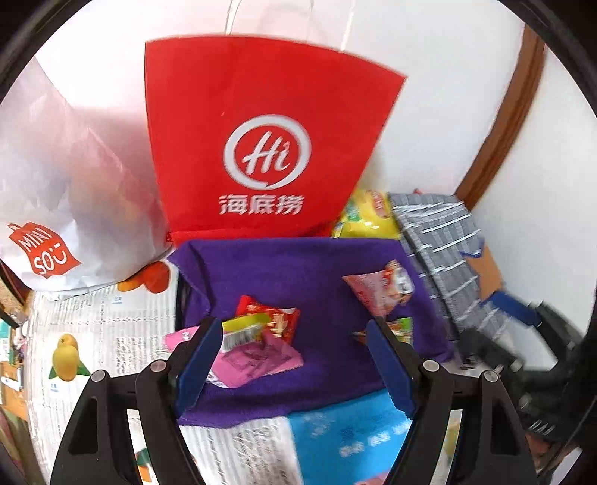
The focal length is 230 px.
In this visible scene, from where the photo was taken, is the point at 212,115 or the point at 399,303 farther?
the point at 399,303

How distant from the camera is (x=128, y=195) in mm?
203

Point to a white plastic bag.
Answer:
(55, 194)

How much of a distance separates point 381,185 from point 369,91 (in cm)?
30.4

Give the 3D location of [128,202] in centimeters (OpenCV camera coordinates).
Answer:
(-18.7, -6.4, 20.3)

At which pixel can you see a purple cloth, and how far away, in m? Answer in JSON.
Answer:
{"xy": [321, 268], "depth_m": 0.321}

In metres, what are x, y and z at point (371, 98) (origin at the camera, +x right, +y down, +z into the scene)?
(0.071, -0.149, 0.166)

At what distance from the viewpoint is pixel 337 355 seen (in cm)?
25.2

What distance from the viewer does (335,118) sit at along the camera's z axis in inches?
7.20

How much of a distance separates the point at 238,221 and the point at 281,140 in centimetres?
11.2

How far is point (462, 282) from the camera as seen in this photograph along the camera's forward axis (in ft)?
1.13

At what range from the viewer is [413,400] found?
0.06m

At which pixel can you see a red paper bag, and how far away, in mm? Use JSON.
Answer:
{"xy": [261, 149], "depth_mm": 199}

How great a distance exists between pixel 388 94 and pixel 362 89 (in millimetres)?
29

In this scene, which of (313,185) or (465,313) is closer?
(313,185)

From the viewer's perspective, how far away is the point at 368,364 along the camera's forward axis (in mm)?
250

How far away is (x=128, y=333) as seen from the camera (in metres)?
0.21

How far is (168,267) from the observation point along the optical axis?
0.915 feet

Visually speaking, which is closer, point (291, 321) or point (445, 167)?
point (291, 321)

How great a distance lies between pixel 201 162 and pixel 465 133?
0.55 metres

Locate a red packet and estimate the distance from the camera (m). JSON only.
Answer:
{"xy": [277, 321], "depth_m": 0.244}
